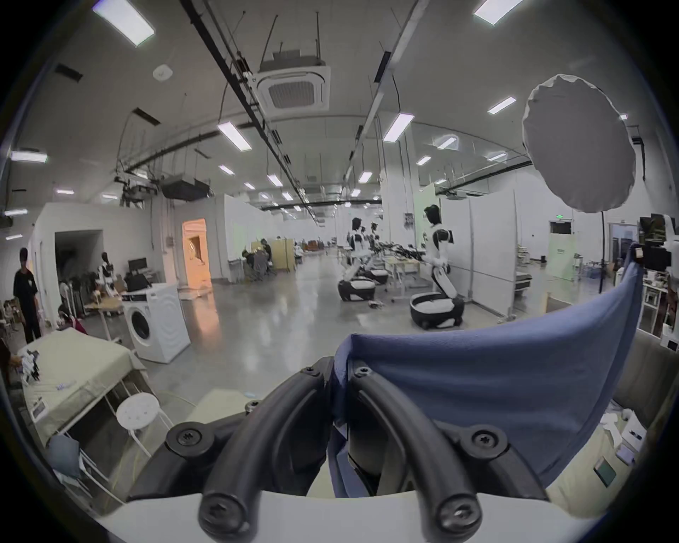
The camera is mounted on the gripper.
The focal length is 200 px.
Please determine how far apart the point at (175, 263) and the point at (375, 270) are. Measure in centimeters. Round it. approx 706 centimeters
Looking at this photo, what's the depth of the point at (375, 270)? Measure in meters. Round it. 5.06 meters, roughly.
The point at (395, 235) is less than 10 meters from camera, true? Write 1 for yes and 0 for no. 1
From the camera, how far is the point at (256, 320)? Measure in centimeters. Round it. Depth: 311 centimeters.
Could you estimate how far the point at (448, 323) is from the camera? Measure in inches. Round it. Depth: 91 inches.
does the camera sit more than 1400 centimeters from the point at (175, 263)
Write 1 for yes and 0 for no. 0
